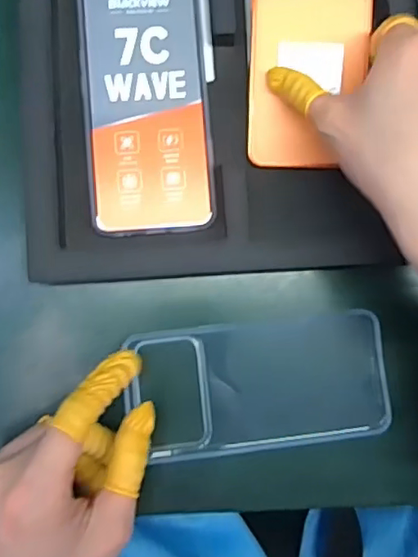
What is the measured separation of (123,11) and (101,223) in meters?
0.14

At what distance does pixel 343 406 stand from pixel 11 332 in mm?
223

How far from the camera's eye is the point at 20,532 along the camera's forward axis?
0.907ft

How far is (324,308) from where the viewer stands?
0.38 metres

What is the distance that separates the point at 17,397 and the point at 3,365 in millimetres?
23

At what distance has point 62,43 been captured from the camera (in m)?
0.36

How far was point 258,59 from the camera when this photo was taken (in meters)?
0.35

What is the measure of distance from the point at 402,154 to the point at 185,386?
198 mm

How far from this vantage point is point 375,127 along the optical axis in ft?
0.94

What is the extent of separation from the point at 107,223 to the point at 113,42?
116 millimetres

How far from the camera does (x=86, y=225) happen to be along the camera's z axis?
0.35m

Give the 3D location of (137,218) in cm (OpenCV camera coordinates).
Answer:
(-4.5, -4.0, 35.7)

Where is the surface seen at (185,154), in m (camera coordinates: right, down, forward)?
(-0.015, -0.081, 0.357)

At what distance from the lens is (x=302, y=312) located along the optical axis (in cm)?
38.4

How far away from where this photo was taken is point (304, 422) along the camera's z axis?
38.6 centimetres

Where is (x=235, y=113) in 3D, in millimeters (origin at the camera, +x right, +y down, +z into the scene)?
(18, -109, 361)

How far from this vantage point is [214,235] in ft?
1.19

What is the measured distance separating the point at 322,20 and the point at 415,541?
0.40 m
